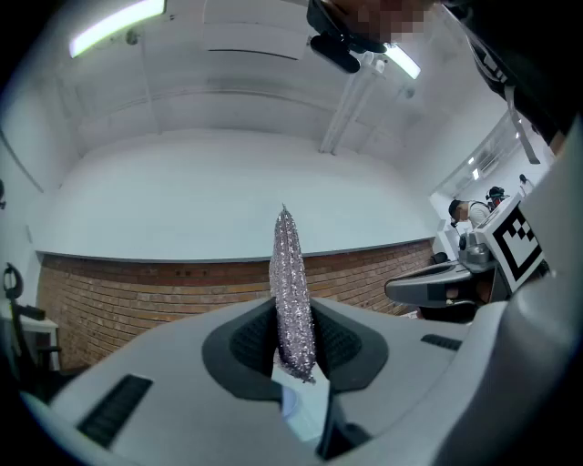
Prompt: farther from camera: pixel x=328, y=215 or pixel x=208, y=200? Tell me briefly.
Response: Of the pair pixel x=328, y=215 and pixel x=208, y=200, the one farther out is pixel x=328, y=215.

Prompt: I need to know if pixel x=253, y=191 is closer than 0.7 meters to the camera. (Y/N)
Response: N

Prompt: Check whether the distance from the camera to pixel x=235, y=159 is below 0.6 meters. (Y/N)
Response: N

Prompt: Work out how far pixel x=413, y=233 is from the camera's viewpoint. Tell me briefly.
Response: The depth of pixel x=413, y=233 is 1.60 meters.

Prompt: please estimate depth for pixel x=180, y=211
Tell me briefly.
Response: From the viewpoint of this photo, pixel x=180, y=211 is 0.89 meters away.

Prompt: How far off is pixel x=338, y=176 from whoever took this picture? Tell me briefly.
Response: The distance between the lens and pixel x=338, y=176 is 1.64 meters.

